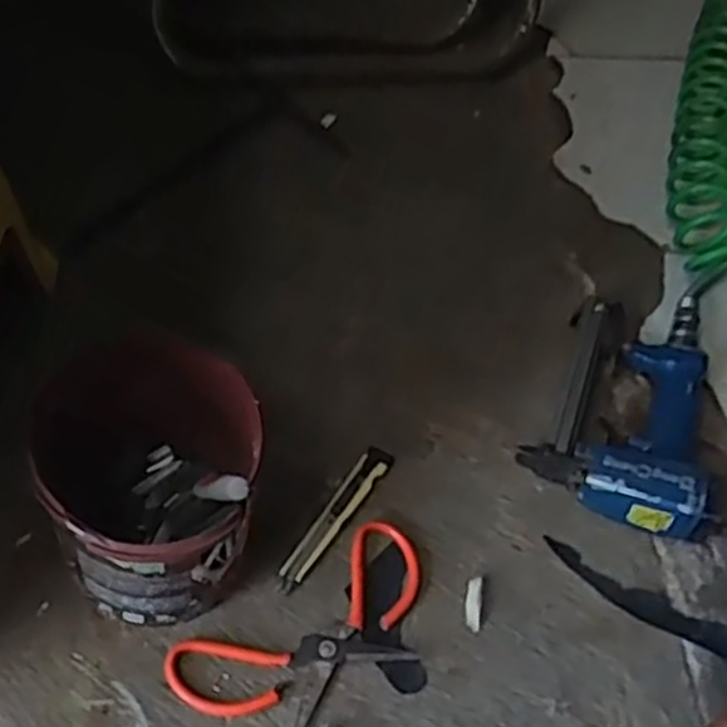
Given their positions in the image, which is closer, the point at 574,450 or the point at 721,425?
the point at 574,450

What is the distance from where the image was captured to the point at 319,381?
0.75 m

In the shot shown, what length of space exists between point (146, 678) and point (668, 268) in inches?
23.60

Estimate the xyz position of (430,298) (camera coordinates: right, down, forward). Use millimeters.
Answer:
(59, -59, 855)

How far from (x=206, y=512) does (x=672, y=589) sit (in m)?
0.35

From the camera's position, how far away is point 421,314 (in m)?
0.83

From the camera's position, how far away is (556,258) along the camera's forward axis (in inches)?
35.33

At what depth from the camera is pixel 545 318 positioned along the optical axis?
82.5 cm

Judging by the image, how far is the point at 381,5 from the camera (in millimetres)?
1166

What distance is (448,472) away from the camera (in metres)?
0.71

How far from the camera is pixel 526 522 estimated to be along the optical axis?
0.70 metres

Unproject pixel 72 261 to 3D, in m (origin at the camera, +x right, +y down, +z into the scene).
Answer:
(-0.240, -0.084, 0.716)

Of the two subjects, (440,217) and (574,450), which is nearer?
(574,450)

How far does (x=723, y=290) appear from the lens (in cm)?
84.8

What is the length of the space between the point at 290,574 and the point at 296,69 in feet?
1.89

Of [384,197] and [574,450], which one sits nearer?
[574,450]

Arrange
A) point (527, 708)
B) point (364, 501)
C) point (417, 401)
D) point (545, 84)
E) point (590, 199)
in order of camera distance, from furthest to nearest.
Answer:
point (545, 84), point (590, 199), point (417, 401), point (364, 501), point (527, 708)

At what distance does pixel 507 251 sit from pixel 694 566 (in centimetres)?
35.3

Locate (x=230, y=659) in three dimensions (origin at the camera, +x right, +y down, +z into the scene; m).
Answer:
(-0.090, 0.202, 0.585)

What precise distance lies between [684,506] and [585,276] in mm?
277

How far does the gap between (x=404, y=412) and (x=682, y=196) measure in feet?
1.24

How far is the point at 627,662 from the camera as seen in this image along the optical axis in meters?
0.64

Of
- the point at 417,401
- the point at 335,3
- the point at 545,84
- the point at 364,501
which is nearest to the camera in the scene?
the point at 364,501
